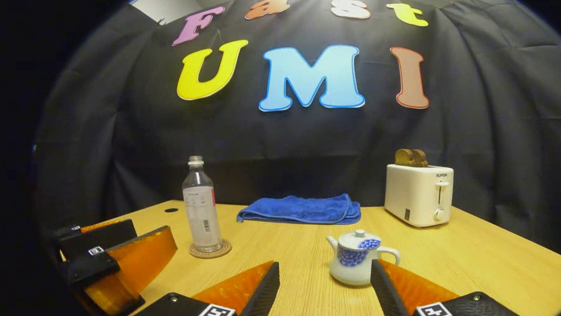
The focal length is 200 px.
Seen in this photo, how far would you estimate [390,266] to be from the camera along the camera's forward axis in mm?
103

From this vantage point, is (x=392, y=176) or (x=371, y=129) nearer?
(x=392, y=176)

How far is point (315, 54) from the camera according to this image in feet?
2.064

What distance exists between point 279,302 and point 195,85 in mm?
795

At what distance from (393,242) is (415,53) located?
81.3cm

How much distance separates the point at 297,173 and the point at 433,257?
491mm

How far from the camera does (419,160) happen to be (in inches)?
16.82

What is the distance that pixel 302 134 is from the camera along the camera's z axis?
2.080 ft

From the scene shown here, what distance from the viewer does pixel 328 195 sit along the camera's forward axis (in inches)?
24.97

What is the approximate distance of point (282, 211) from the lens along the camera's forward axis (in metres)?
0.524

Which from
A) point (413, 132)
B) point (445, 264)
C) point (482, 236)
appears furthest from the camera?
point (413, 132)

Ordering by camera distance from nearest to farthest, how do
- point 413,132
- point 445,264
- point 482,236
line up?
point 445,264 < point 482,236 < point 413,132

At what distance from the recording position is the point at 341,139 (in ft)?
2.013

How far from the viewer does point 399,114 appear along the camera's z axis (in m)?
0.584

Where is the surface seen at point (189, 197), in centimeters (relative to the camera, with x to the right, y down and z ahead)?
(-16.6, 7.3, 31.9)

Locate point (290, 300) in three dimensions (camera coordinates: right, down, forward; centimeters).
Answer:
(0.0, 19.8, 18.4)

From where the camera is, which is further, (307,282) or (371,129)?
(371,129)

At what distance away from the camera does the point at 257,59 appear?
660 millimetres

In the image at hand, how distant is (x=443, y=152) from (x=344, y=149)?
40.0cm

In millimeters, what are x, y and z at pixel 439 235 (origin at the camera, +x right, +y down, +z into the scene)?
(343, 190, 296)

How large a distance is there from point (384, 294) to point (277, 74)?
713 mm

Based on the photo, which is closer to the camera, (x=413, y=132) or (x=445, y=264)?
(x=445, y=264)

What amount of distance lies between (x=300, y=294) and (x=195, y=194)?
245mm
